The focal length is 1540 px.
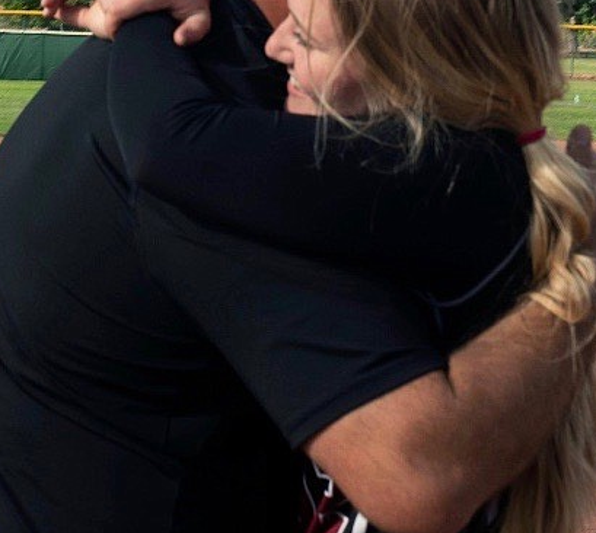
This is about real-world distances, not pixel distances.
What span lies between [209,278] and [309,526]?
1.18 feet

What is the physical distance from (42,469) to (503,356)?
0.49 metres

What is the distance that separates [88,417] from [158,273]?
19 cm

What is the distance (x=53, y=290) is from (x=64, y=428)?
15 centimetres

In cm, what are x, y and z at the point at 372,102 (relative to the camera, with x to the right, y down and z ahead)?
(7, -15, 142)

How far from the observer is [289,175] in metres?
1.39

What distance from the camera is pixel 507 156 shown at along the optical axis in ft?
4.77

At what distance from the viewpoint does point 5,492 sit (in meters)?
1.61

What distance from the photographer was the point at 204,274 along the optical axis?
1.41 meters

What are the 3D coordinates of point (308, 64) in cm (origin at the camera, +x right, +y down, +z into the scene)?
(1, -19, 146)

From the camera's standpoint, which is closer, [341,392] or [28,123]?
[341,392]

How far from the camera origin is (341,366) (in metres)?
1.37

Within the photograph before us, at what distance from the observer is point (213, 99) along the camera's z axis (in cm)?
148

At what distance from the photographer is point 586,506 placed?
166 cm

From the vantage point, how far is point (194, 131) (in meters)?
1.42

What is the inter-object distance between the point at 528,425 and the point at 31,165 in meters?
0.56

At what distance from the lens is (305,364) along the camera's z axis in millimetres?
1385

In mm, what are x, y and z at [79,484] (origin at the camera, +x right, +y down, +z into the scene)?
(-219, 218, 1554)

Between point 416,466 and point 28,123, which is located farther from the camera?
point 28,123

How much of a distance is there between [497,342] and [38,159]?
500 mm
